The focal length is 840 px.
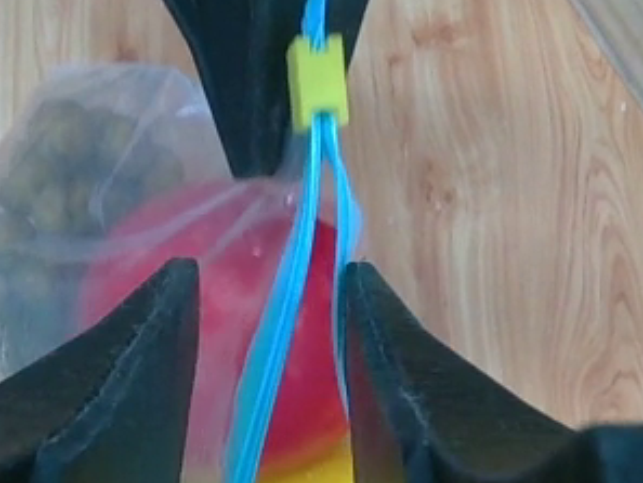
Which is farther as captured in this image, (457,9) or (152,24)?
(457,9)

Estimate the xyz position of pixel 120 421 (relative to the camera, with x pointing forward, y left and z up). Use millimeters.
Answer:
(89, 21, -19)

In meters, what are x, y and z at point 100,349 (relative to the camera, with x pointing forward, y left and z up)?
(0.102, 0.027, -0.013)

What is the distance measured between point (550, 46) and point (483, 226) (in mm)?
118

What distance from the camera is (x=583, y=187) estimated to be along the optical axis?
0.464 meters

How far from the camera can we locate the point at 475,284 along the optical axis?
1.428ft

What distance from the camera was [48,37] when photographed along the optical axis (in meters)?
0.399

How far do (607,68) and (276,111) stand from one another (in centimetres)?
38.6

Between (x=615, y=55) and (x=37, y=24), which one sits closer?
(x=37, y=24)

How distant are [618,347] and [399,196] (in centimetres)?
14.1

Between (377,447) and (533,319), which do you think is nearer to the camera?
(377,447)

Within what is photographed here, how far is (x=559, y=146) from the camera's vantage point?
46.5 centimetres

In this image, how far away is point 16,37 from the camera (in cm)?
39.4

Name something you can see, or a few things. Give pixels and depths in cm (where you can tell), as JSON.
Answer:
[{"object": "slider", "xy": [312, 81], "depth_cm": 13.7}, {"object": "zipper", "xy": [271, 375]}]

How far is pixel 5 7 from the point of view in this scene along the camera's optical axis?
395 millimetres

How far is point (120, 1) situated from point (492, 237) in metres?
0.226

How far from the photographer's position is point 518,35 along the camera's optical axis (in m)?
0.472

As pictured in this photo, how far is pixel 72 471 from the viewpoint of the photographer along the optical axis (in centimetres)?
7.2
